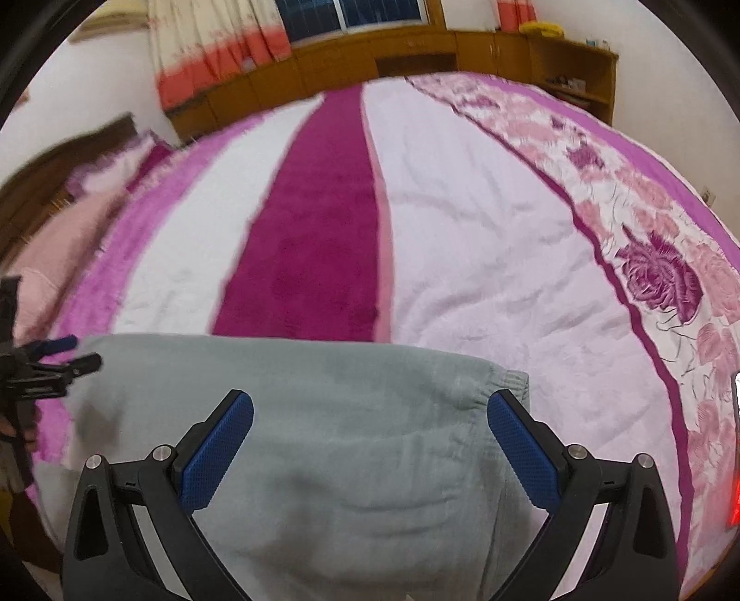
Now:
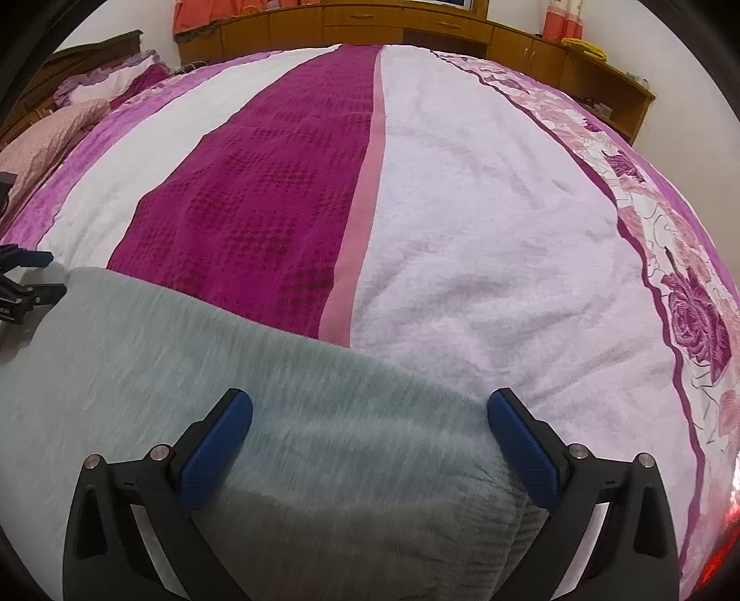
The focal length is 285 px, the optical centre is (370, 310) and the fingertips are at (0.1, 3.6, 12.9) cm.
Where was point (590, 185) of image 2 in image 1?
[549, 195]
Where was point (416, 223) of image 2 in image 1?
[420, 270]
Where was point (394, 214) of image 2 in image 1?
[406, 267]
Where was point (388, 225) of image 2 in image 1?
[403, 275]
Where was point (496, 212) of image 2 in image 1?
[472, 248]
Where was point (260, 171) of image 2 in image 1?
[311, 251]
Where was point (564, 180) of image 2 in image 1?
[525, 199]
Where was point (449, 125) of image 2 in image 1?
[433, 178]
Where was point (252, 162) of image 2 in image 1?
[302, 244]
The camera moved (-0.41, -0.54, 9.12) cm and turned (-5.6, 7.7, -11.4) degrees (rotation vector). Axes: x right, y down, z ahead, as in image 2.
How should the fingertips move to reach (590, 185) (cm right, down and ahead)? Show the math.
Same point in image 1: (549, 195)
Lens distortion: too large to triangulate
Estimated depth ≈ 17.6 cm
Right of the camera ≈ 19.3 cm
Down from the camera ≈ -11.0 cm
From the fingertips = (right, down, depth) - fingertips = (19.3, -11.0, 17.6) - (0.1, 3.6, 12.9) = (19.2, -14.6, 4.7) cm
Between the fingers? no
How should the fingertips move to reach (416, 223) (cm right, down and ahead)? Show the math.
Same point in image 1: (420, 270)
Lens distortion: too large to triangulate
Estimated depth ≈ 13.7 cm
Right of the camera = (x - centre x) × depth / focal length = (416 - 370) × 13.7 / 285 = 2.2 cm
Down from the camera = (y - centre y) × depth / focal length = (223 - 310) × 13.7 / 285 = -4.2 cm
From the fingertips = (right, down, depth) - fingertips = (2.2, -4.2, 13.7) - (0.1, 3.6, 12.9) = (2.1, -7.8, 0.8) cm
Between the fingers? no
